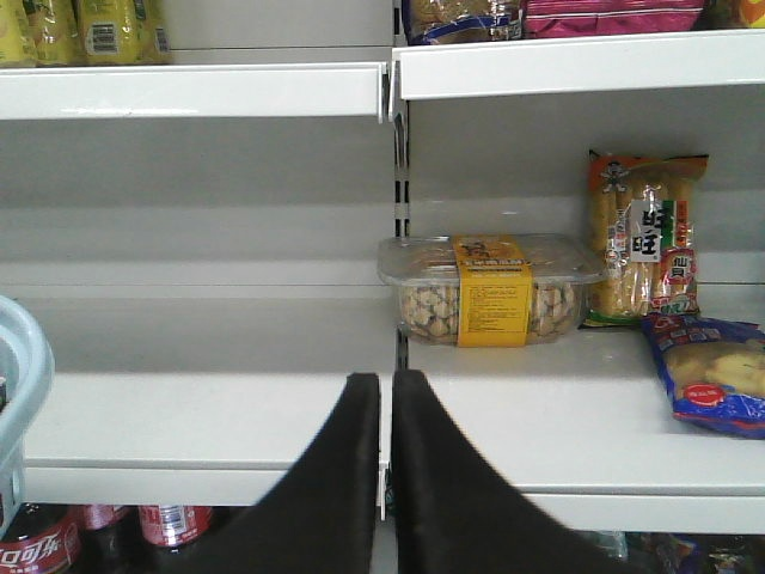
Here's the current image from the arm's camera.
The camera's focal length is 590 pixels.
<question>left or right of the gripper, the basket?</question>
<answer>left</answer>
<question>Tell me the along-axis distance from the gripper's tips to the basket. In millimeters, please.</question>
<answer>172</answer>
